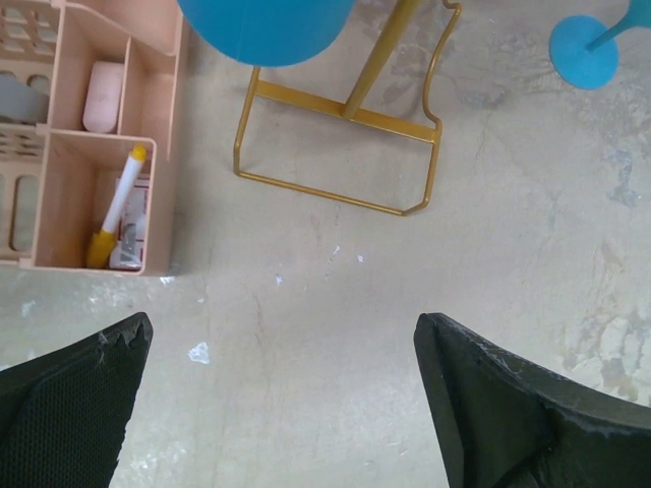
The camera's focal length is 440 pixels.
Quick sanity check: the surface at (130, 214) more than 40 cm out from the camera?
No
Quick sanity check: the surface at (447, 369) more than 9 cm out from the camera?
Yes
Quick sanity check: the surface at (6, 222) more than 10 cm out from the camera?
Yes
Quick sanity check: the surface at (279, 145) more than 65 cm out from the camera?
No
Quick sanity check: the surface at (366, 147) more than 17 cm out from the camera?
Yes
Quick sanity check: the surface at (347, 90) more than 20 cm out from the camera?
Yes
